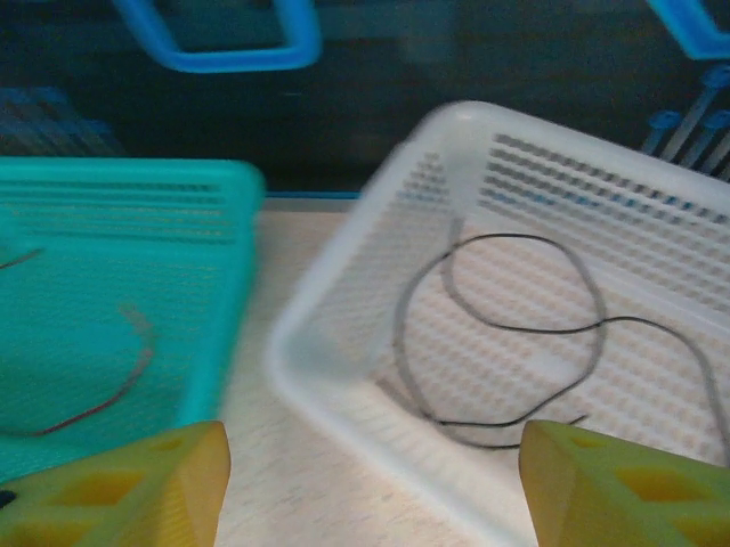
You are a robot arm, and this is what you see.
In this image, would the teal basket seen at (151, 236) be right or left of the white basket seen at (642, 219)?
left
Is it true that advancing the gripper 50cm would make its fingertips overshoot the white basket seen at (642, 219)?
yes
